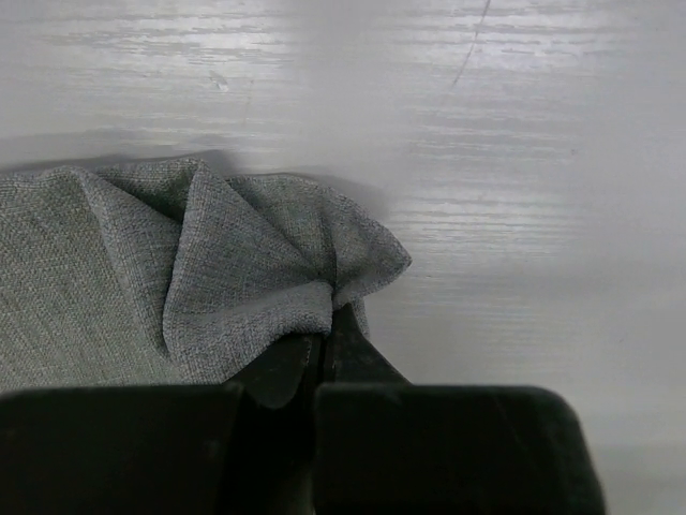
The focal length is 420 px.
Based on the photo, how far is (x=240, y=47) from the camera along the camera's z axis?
114mm

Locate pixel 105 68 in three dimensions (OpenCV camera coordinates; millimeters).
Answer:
(-67, -55, 116)

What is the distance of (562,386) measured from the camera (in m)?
0.17

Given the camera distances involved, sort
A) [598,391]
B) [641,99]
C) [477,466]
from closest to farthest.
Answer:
[477,466]
[641,99]
[598,391]

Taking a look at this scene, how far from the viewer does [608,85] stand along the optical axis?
12.0 centimetres

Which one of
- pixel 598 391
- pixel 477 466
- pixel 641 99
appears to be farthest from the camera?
pixel 598 391

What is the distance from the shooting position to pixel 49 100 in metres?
0.12

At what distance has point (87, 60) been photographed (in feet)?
0.38

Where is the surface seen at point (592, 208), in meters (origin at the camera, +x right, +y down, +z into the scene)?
(0.081, -0.018, 0.138)

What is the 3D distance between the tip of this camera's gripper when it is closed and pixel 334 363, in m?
0.06

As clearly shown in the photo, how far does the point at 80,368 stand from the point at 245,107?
0.394ft

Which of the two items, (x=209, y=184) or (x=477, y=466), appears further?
(x=209, y=184)

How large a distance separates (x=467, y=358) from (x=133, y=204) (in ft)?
0.43

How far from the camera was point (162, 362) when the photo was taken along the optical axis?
15.8 cm

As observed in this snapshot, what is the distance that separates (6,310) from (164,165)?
0.08m

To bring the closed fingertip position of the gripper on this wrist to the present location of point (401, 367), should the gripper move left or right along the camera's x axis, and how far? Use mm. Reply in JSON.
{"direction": "right", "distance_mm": 28}

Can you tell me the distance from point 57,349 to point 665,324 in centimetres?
23.2

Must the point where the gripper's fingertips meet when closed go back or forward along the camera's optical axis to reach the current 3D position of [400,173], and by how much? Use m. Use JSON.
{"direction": "back", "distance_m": 0.019}

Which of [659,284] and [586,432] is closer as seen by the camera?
[659,284]

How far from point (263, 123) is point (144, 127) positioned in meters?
0.04

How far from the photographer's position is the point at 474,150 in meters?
0.13

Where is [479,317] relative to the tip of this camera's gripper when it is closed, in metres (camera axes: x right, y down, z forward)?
(0.055, 0.004, 0.006)

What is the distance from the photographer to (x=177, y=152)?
0.13 metres

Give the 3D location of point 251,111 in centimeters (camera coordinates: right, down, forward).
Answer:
(-2.8, -4.5, 12.2)

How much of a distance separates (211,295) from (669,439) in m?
0.21

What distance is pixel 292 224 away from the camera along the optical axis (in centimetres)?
13.4

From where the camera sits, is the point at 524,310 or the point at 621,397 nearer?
the point at 524,310
